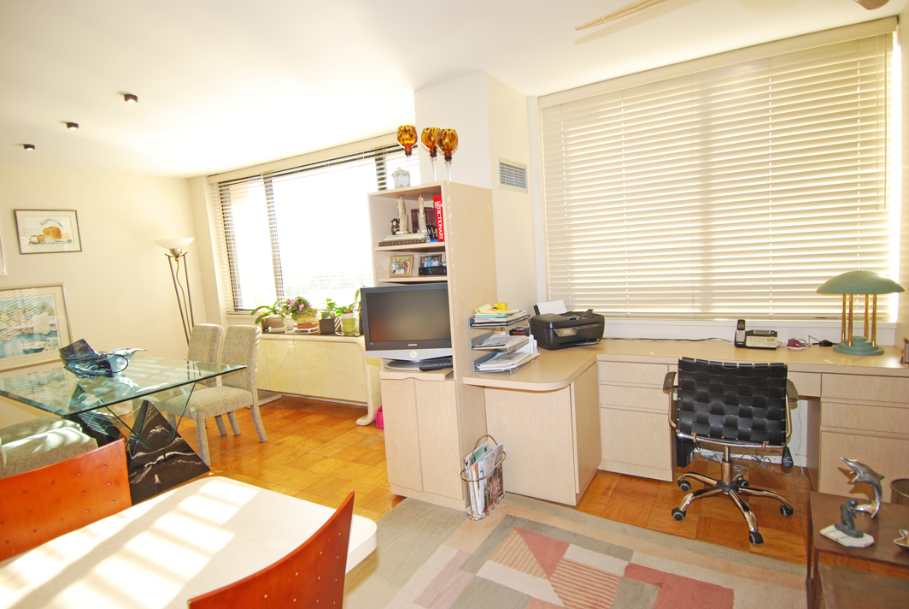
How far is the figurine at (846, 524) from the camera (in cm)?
144.6
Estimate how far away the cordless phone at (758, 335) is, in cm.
272.5
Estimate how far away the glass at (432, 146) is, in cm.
267.5
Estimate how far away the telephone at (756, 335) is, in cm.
272.5
